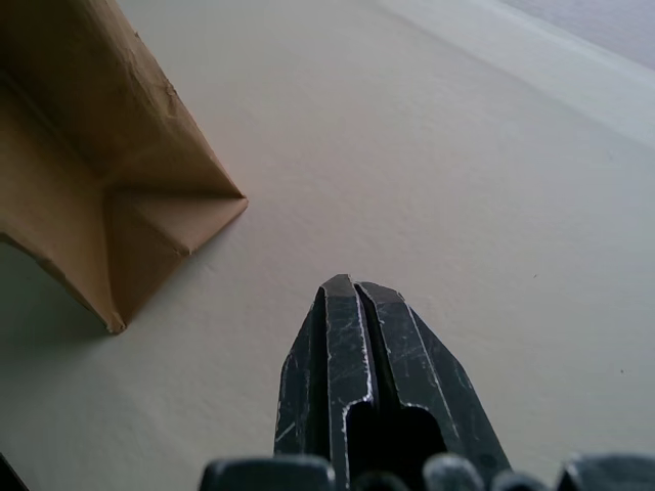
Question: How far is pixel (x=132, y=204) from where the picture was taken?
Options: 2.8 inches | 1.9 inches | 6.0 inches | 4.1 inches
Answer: 6.0 inches

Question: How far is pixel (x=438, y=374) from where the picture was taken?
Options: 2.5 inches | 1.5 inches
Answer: 2.5 inches

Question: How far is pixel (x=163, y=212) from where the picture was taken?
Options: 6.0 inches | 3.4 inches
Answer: 6.0 inches

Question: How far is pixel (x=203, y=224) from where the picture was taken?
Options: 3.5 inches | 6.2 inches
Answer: 6.2 inches

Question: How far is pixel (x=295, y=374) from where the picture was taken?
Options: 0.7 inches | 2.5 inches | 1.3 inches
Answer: 2.5 inches

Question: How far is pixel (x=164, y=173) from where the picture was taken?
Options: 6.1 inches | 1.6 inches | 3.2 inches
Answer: 6.1 inches

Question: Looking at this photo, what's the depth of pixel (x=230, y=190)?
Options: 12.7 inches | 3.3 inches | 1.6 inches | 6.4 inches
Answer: 6.4 inches

